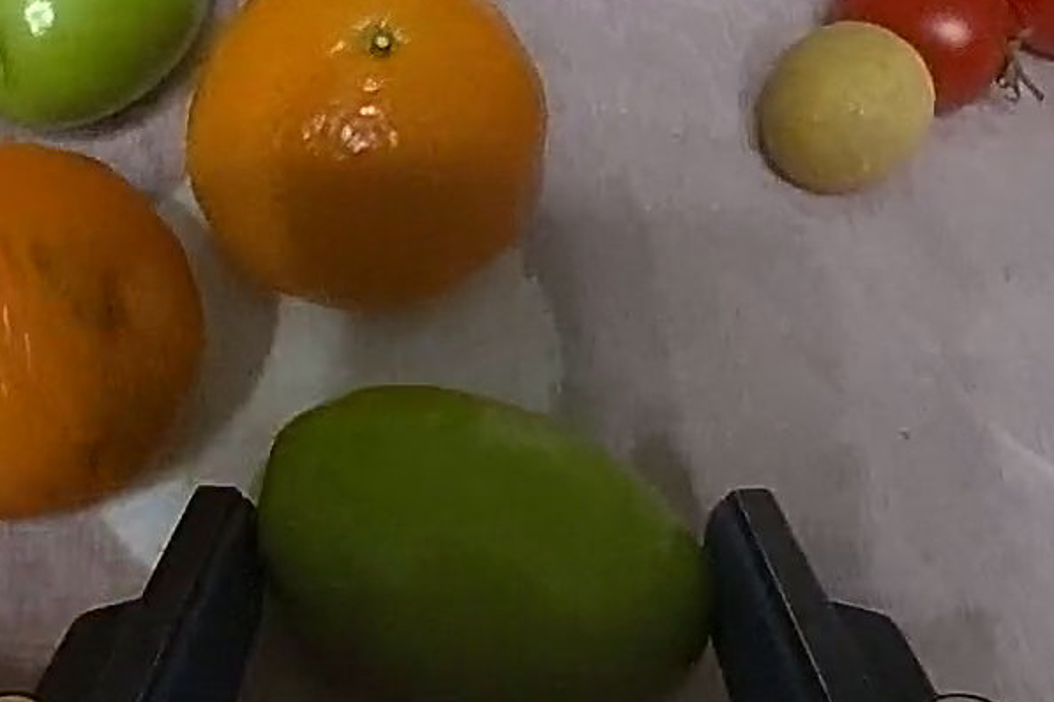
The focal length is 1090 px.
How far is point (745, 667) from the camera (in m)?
0.098
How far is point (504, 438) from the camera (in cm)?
10.8
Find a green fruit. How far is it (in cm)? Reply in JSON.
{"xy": [477, 554], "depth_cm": 9.8}
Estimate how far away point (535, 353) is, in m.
0.150
